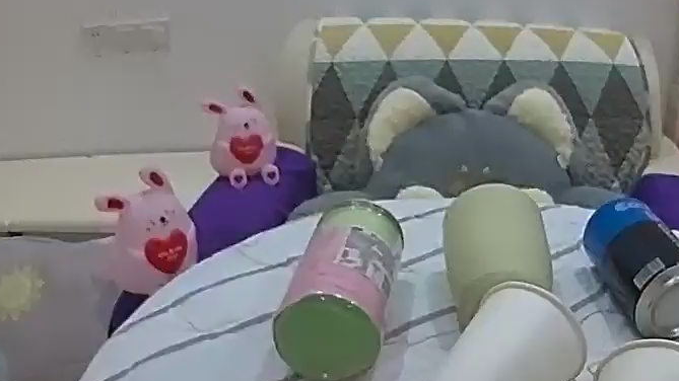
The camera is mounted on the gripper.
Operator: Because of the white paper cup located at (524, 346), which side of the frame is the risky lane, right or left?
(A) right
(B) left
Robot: A
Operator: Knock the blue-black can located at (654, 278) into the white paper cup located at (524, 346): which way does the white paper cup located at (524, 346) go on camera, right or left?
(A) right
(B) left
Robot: B
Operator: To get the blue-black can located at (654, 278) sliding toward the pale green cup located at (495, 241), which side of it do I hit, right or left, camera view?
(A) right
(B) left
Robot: A
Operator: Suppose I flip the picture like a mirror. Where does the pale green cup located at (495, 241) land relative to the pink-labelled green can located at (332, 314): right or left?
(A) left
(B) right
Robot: A
